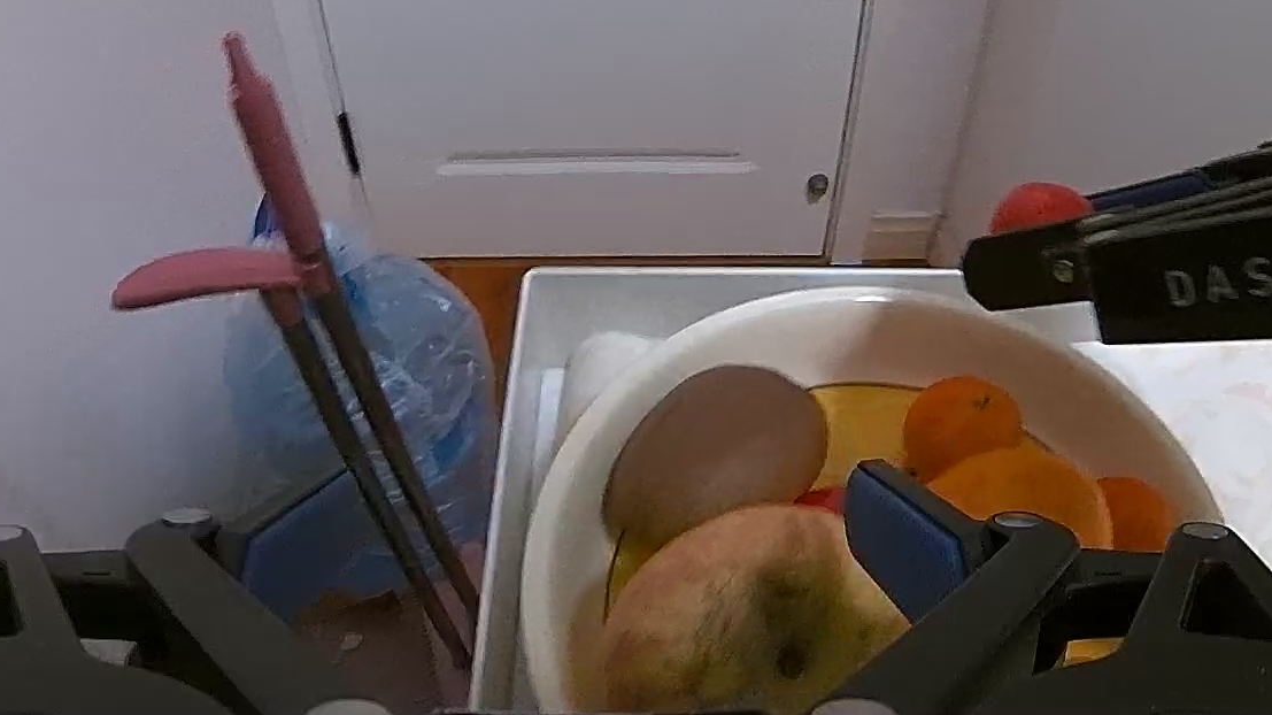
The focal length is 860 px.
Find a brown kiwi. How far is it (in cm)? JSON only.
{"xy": [716, 447], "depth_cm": 21.8}
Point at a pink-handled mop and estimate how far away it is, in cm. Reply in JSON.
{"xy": [270, 152], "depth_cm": 34.7}
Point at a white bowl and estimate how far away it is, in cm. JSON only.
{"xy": [1118, 393], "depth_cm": 23.5}
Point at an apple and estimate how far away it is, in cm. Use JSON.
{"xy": [750, 612], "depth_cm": 15.6}
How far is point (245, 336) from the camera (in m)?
0.845
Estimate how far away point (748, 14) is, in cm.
112.7
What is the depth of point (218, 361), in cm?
96.4
